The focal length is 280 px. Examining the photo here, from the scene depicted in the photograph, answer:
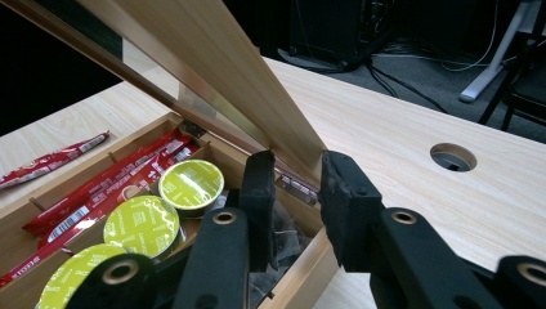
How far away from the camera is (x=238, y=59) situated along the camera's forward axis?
0.07m

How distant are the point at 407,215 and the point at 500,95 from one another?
1.06m

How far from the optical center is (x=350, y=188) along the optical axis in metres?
0.08

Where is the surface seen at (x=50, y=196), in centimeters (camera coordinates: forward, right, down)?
(24.2, -19.4, 3.7)

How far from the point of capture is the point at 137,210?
218 mm

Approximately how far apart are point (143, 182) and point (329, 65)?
1750 millimetres

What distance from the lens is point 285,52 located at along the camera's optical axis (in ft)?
5.91

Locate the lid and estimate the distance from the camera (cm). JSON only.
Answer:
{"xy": [213, 66], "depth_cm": 6.3}

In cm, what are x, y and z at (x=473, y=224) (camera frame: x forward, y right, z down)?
(26.8, 19.3, 6.8)

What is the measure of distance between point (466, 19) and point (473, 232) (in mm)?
1493

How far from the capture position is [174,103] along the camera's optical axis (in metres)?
0.28

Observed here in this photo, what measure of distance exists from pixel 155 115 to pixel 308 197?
0.33m

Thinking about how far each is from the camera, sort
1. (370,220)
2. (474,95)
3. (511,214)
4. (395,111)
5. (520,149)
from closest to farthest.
(370,220), (511,214), (520,149), (395,111), (474,95)

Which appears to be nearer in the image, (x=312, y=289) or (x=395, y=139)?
(x=312, y=289)

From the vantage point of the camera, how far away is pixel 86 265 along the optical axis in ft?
0.59

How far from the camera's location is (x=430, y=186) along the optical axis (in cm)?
30.5

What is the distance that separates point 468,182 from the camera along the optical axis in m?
0.31

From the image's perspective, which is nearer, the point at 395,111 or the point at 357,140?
the point at 357,140
